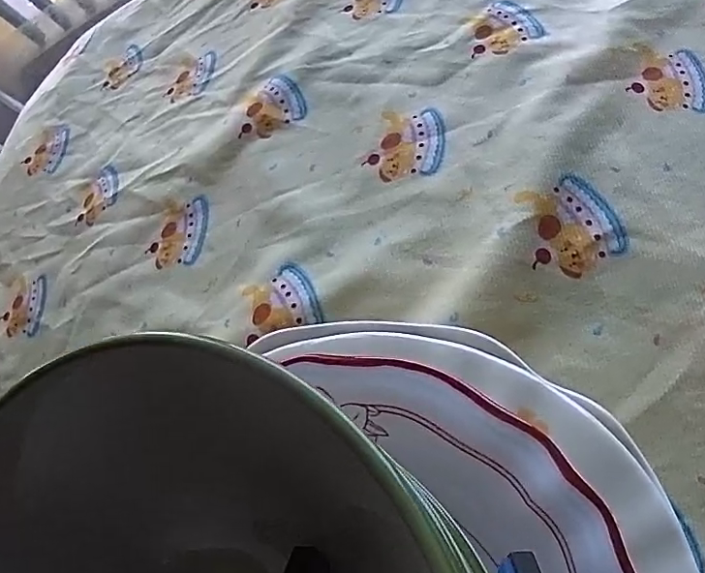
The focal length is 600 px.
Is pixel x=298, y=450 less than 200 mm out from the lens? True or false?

True

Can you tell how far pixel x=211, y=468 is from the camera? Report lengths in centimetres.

~11.6 cm

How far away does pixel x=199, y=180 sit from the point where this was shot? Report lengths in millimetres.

~293 mm

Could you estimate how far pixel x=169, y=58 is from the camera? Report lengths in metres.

~0.359 m

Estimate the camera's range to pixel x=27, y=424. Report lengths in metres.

~0.107 m

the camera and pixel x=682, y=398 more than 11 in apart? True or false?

False

